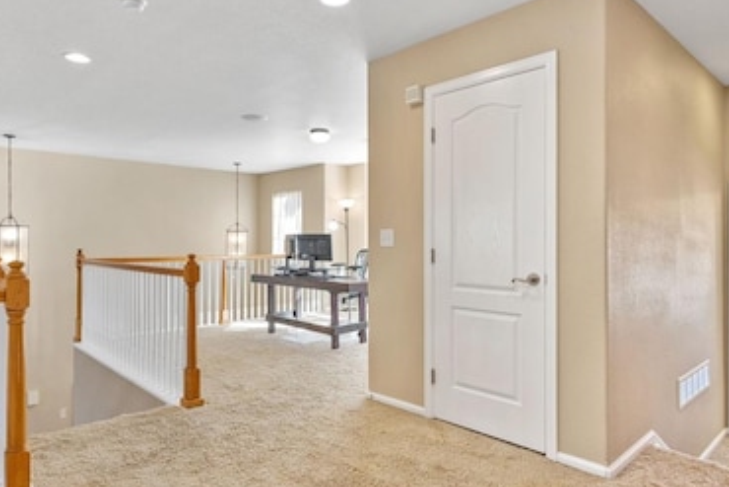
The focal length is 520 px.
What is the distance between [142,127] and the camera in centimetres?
536

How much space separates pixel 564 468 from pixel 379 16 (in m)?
2.54

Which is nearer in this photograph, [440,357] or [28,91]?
[440,357]

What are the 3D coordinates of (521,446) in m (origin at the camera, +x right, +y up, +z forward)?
(0.81, -1.07, 2.78)

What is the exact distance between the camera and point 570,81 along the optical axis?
2.59 metres

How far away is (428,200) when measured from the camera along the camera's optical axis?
127 inches

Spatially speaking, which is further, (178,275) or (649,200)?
(178,275)

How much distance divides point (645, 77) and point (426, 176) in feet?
4.19

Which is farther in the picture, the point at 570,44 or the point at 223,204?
the point at 223,204

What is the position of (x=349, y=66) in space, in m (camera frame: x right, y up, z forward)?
(-0.12, 1.27, 3.69)

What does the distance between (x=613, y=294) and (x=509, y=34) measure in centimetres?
146

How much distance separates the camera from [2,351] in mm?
2040

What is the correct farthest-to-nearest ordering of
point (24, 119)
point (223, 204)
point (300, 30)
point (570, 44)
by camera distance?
point (223, 204) → point (24, 119) → point (300, 30) → point (570, 44)

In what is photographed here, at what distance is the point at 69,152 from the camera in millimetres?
6751

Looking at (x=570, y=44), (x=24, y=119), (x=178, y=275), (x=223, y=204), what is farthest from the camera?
(x=223, y=204)

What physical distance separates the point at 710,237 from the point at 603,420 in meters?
2.18

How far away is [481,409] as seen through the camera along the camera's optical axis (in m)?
2.95

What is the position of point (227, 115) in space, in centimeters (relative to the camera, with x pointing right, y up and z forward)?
(-136, 126, 498)

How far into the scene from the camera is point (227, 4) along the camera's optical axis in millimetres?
2682

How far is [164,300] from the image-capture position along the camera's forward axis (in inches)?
150

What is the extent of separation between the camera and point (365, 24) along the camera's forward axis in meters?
2.99

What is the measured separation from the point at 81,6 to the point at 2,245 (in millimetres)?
4859

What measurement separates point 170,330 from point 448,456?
6.98ft
